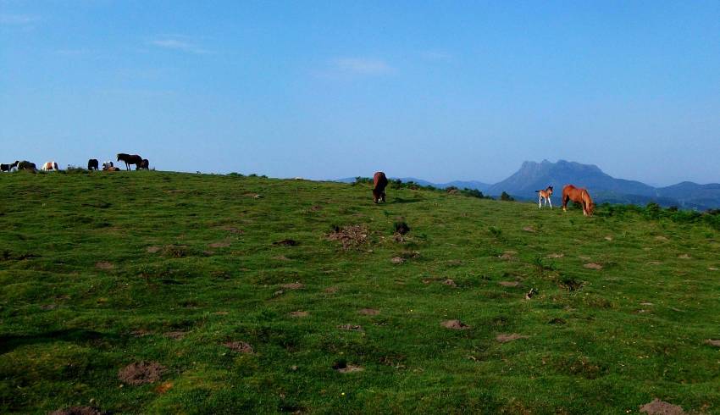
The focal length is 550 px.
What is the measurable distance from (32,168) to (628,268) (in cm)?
4890

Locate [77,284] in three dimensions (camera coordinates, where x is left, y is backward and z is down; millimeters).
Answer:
(8926, -17438, 2449)

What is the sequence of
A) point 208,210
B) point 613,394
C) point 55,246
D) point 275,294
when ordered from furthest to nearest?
point 208,210 > point 55,246 > point 275,294 > point 613,394

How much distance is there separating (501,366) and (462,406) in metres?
2.62

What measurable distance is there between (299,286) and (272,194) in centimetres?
2329

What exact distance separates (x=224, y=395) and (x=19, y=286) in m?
9.83

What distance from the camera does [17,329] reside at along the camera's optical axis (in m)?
13.6

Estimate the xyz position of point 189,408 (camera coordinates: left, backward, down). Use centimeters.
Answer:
(317, -1025, 374)

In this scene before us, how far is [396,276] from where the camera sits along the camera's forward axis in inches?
838

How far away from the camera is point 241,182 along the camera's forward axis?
47.9 meters

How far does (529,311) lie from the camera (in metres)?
17.5

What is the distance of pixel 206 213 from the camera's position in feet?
108

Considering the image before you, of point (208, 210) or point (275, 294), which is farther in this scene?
point (208, 210)

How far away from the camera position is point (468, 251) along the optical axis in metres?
26.2

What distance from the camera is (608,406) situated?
1098 centimetres

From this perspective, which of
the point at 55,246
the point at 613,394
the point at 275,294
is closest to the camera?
the point at 613,394

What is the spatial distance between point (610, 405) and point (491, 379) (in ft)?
7.74

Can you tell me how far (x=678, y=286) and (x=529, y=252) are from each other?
6628 mm

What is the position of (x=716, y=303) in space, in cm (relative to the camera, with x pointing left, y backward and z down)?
(-1239, -1920, 335)

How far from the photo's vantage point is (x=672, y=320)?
56.5 feet

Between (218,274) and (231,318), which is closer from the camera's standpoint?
(231,318)

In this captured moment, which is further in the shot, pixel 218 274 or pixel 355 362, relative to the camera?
pixel 218 274

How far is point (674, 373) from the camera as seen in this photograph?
42.3 feet
